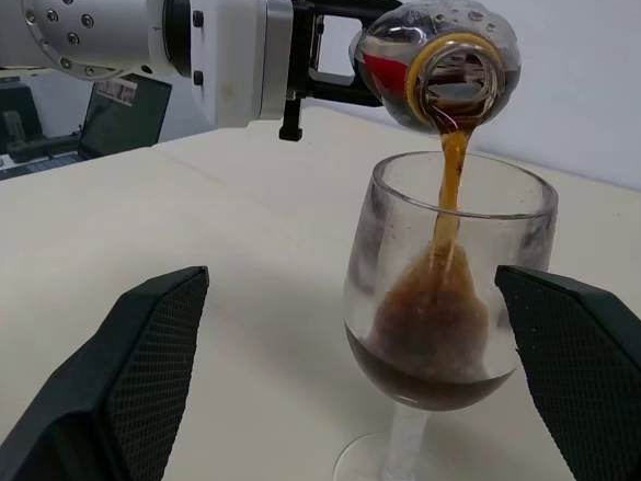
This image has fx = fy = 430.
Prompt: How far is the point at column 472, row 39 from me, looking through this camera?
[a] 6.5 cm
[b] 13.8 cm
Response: [b] 13.8 cm

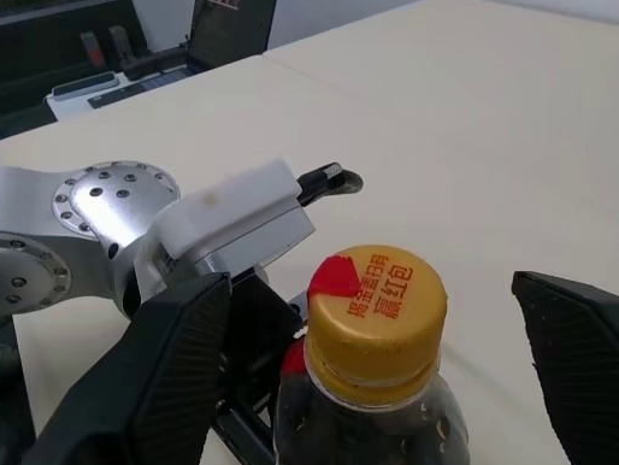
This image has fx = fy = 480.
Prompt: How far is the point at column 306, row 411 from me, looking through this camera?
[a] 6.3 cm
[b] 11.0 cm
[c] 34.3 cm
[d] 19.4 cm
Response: [b] 11.0 cm

